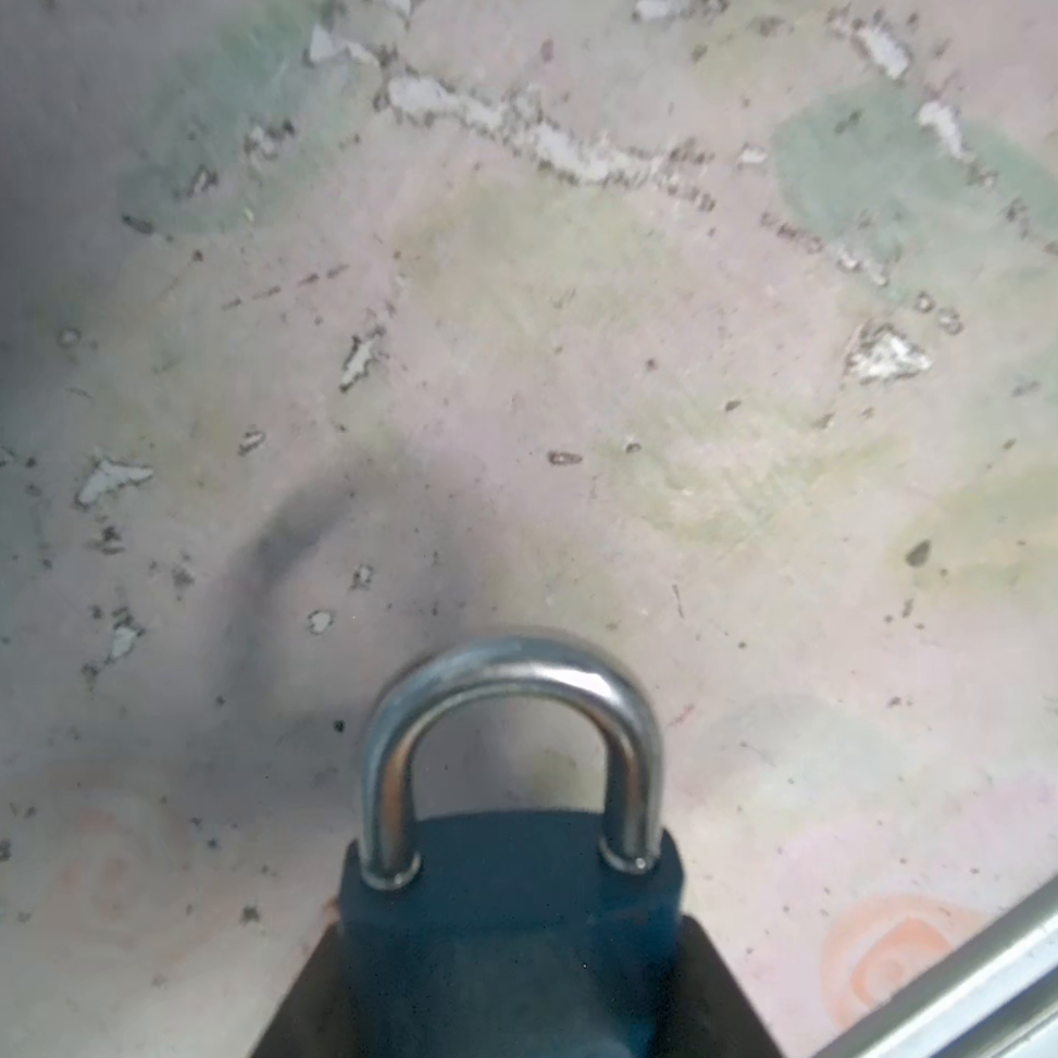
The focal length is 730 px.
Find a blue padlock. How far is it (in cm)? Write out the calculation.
Location: (508, 918)
Edge pixels: (343, 878), (682, 878)
Size in pixels = 682 - 343 = 339 px
Real size: about 3.7 cm
Depth = focal length * real size / size in pixels = 730 * 3.7 / 339 = 8.0 cm
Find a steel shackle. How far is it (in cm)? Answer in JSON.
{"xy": [508, 664], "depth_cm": 7.1}
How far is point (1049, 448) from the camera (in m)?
0.106
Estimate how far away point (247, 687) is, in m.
0.109
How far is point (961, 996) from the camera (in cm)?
13.3
